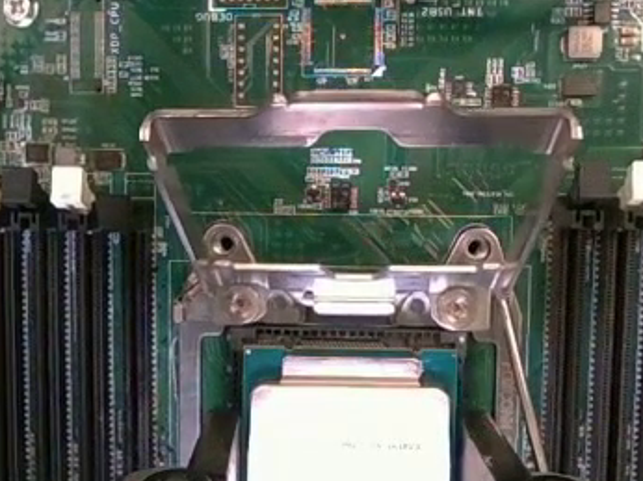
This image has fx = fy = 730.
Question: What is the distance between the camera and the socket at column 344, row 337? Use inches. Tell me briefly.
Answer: The camera is 6.3 inches from the socket at column 344, row 337.

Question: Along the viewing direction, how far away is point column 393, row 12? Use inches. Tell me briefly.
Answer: About 6.3 inches from the camera.

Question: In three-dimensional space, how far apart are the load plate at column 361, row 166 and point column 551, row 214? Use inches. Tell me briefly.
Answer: About 1.7 inches.

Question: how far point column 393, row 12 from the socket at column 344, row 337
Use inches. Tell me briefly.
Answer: Around 2.8 inches, point to point.

